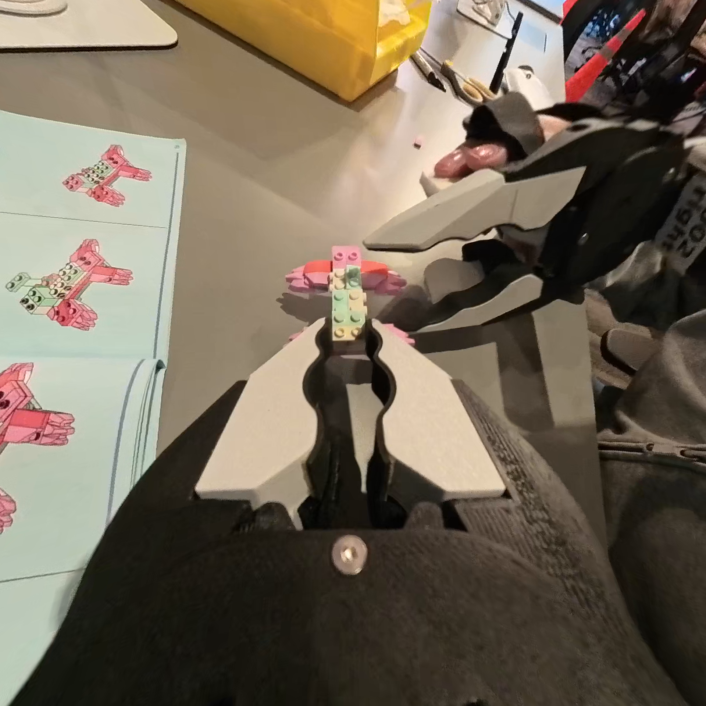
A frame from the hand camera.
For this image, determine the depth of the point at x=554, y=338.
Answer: Around 26.0 cm
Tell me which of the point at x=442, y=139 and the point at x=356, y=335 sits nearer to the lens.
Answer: The point at x=356, y=335
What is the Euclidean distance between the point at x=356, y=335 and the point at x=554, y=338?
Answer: Around 21.3 cm
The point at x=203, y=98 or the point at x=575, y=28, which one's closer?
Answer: The point at x=203, y=98
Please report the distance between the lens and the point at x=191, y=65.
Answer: Around 29.2 cm
